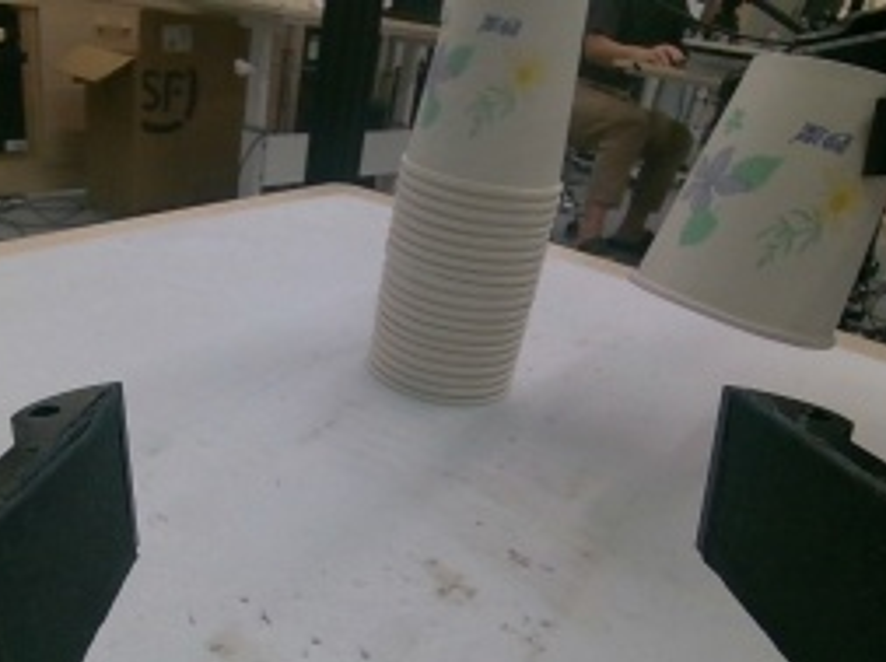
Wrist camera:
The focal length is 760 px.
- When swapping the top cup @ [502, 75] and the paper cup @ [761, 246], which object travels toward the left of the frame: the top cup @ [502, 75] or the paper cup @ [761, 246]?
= the paper cup
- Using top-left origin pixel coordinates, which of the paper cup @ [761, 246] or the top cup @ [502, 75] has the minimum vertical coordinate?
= the top cup
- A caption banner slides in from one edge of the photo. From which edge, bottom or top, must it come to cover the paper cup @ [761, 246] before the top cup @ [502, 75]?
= bottom
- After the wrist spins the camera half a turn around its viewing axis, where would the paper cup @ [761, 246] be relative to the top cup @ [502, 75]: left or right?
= left
